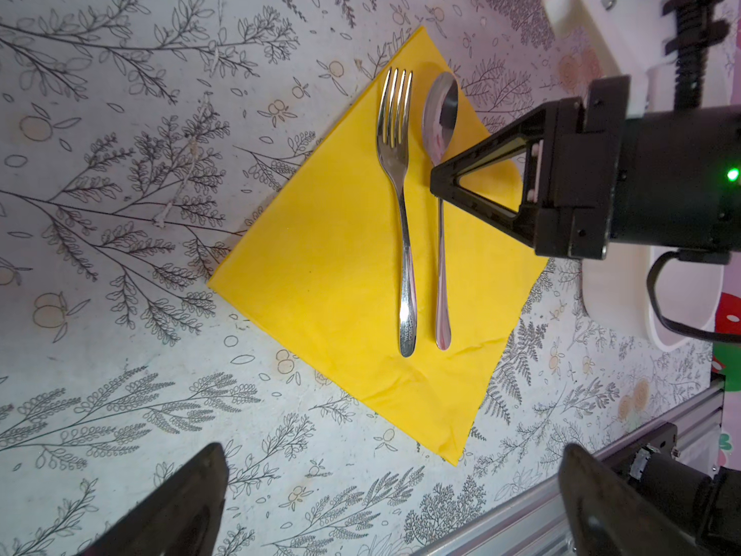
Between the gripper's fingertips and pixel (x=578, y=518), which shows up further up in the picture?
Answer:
In the picture, the gripper's fingertips appear further up.
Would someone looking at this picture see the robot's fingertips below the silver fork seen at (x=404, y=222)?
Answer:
Yes.
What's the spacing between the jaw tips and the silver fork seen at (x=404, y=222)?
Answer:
The fingertips are 14.2 cm from the silver fork seen at (x=404, y=222).
